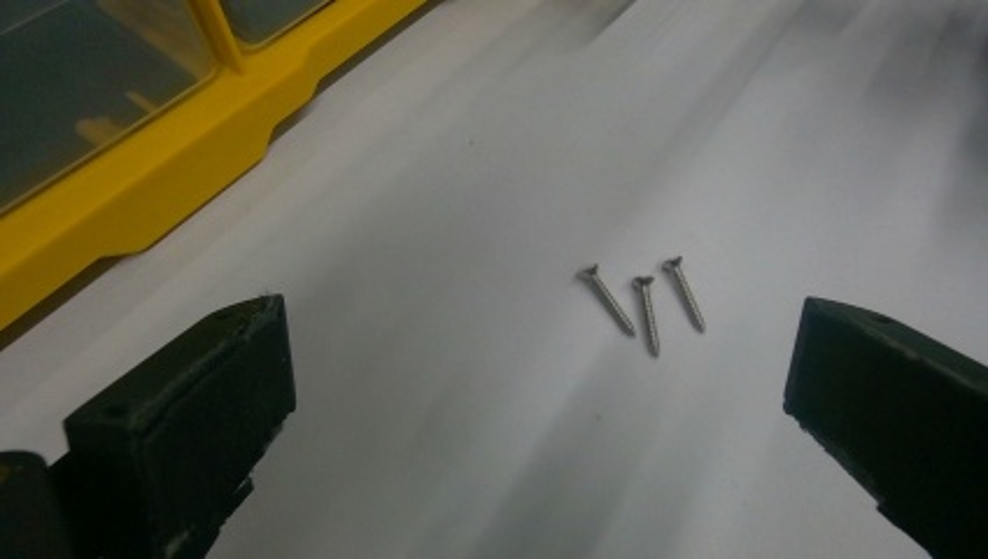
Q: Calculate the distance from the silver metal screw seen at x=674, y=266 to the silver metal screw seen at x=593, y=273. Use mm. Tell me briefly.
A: Around 27mm, point to point.
